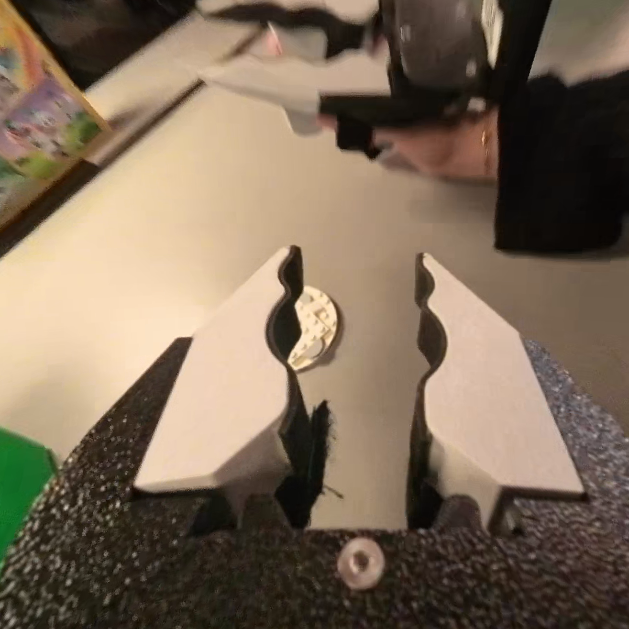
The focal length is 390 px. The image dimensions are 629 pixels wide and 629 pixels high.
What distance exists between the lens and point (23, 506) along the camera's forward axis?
20.9cm

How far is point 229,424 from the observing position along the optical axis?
75 millimetres

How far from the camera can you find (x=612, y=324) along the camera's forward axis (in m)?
0.20

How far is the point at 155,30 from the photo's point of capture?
98.00 inches

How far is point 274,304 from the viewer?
10.6cm

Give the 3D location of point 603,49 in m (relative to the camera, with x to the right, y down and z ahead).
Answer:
(0.279, -0.255, 0.325)

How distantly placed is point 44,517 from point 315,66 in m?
0.22

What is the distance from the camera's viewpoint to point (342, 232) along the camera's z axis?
0.30 m

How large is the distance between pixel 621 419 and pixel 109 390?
12.08 inches

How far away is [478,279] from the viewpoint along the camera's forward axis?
24.4cm

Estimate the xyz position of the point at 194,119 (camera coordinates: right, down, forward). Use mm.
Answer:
(-129, -221, 439)

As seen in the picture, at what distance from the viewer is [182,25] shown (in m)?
0.59

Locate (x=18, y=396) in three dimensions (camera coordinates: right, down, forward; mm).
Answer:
(-201, 54, 298)

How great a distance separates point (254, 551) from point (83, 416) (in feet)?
0.86

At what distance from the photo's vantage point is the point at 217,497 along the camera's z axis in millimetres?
66
